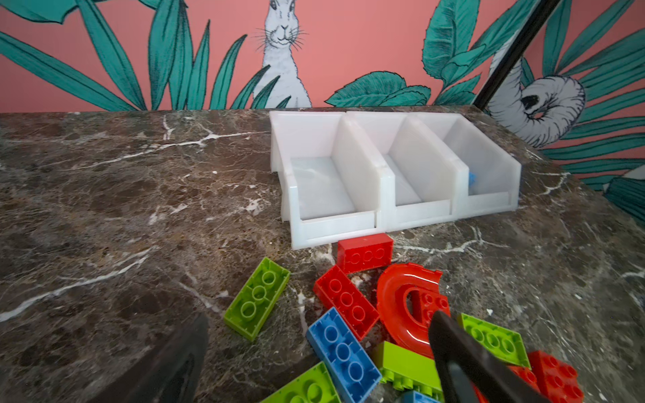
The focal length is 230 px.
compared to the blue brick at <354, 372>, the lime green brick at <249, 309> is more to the left in this shot.
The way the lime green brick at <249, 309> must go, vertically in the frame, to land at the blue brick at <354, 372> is down.
